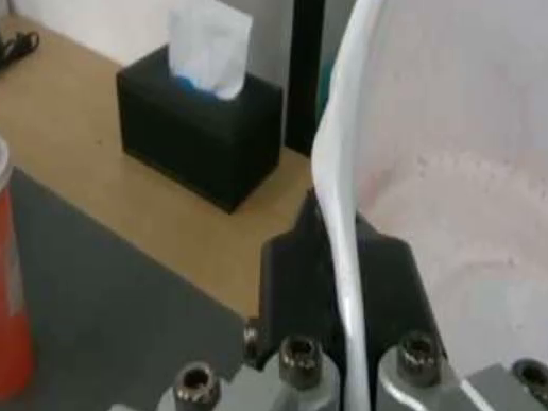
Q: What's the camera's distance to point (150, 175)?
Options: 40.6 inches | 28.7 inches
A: 28.7 inches
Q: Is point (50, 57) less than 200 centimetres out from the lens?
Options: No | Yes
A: Yes
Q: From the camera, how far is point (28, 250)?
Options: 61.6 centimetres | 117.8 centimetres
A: 61.6 centimetres
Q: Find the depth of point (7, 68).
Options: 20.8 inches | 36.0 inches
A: 36.0 inches
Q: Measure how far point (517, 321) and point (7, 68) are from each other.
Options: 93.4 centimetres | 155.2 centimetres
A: 93.4 centimetres
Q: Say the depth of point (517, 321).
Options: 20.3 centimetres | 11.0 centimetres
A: 20.3 centimetres
